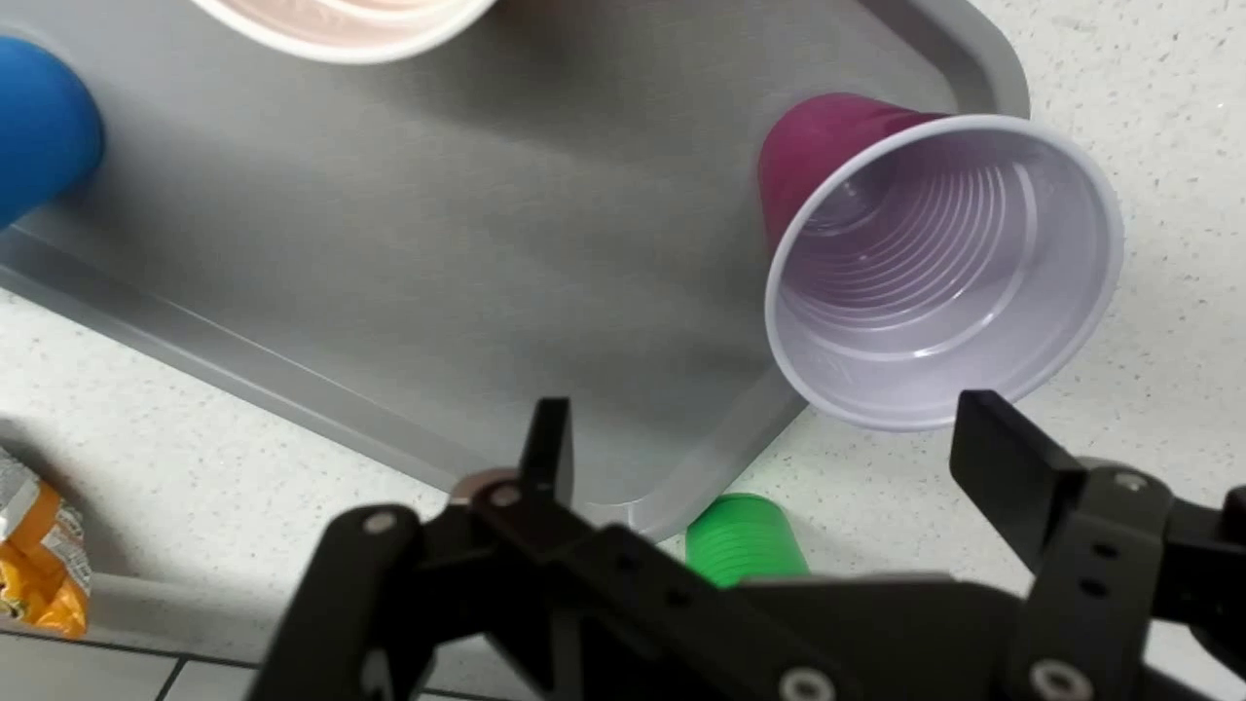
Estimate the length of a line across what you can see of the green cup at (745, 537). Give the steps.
True span ≈ 5.7 cm
Edges: (685, 546), (792, 531)
Span in the image = √((792 − 685)² + (546 − 531)²) = 108 px
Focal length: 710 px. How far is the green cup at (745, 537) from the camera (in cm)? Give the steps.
Distance = focal length × true span / span in the image = 710 × 5.7 / 108 = 37.5 cm
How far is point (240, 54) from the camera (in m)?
0.266
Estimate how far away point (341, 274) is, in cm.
31.4
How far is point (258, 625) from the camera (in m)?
0.436
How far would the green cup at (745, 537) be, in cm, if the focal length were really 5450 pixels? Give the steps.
Distance = focal length × true span / span in the image = 5450 × 5.7 / 108 = 287.6 cm
